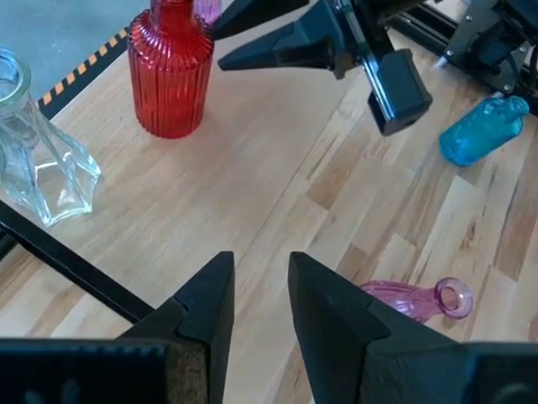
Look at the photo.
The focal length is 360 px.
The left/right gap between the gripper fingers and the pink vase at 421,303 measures 16.1 centimeters right.
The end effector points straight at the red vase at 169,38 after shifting 5.2 centimeters left and 7.7 centimeters up.
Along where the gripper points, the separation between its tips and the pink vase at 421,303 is 18.2 centimeters.
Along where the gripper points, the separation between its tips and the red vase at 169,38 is 16.0 centimeters.
